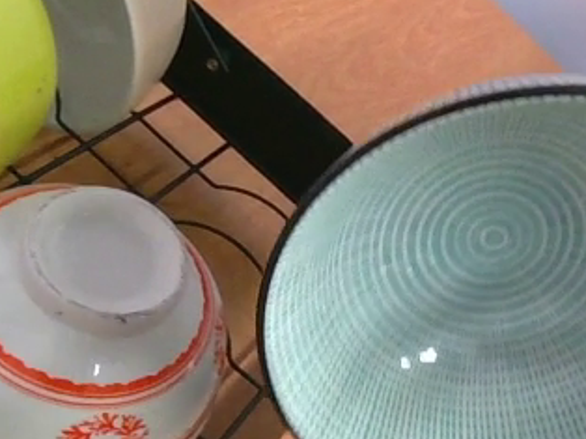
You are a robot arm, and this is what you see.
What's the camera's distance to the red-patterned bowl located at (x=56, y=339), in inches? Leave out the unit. 8.6
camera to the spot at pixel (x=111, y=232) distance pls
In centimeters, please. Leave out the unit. 23.6
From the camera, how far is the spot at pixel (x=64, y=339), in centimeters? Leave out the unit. 21.8
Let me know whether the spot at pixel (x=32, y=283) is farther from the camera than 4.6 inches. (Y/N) Y
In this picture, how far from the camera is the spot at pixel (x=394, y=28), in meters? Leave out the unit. 0.591
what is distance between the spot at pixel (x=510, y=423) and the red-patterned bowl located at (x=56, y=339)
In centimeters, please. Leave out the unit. 13.0
